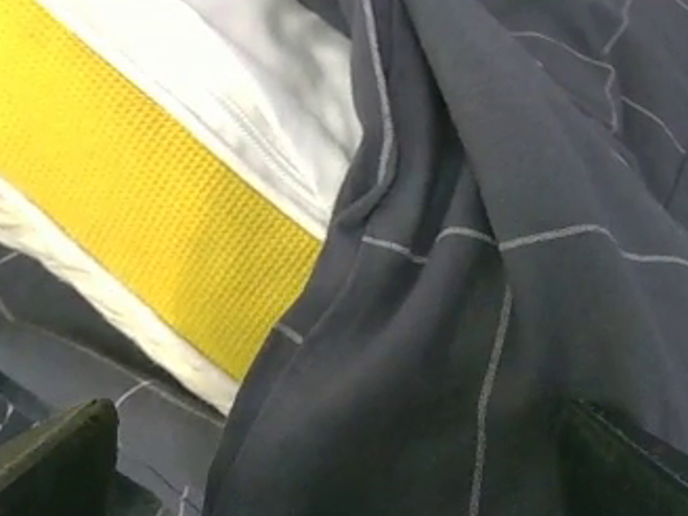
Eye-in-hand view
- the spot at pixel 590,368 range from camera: 0.144 m
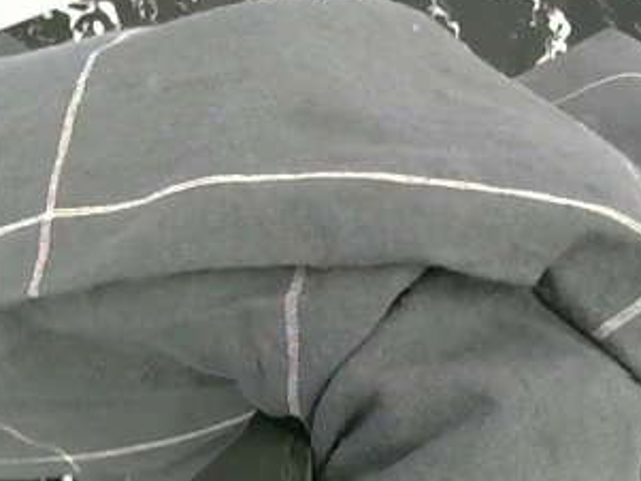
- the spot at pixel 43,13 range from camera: 0.677 m
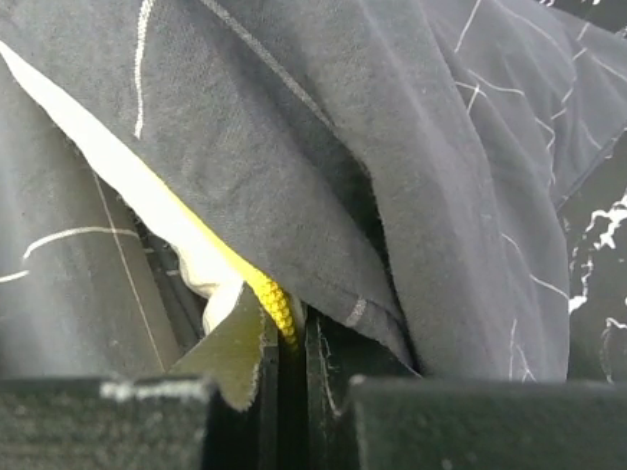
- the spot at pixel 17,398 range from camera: 0.034 m
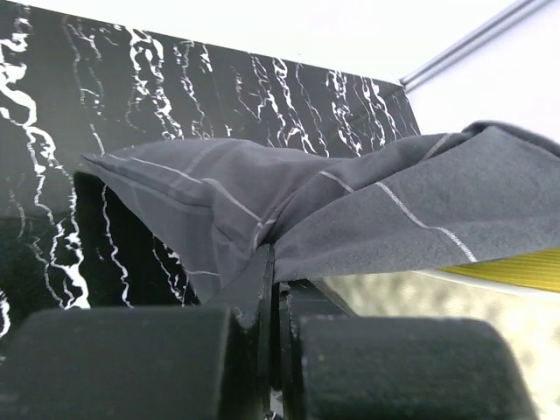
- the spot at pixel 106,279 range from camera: 0.309 m
